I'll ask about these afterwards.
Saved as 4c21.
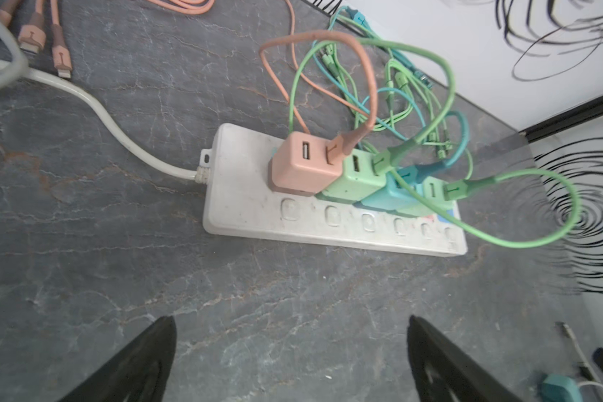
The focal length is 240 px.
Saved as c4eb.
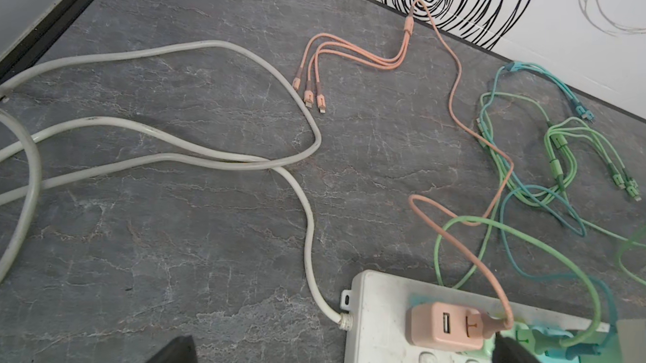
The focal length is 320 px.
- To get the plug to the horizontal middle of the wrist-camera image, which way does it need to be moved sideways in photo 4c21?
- right
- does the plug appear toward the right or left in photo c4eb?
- right
